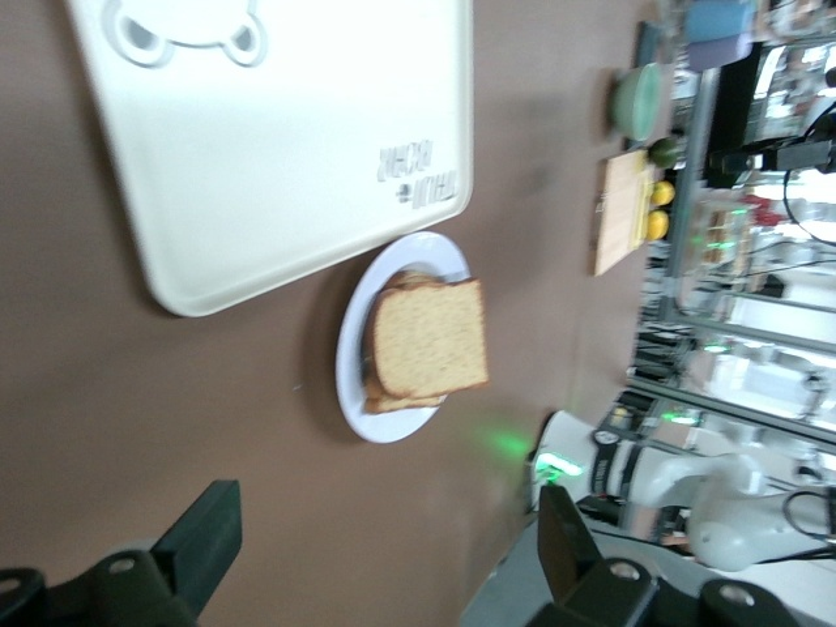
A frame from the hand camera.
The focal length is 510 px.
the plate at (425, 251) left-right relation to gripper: right
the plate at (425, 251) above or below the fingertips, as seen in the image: above
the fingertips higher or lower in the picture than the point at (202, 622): higher
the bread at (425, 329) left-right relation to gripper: right
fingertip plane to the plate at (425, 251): 35.8 cm
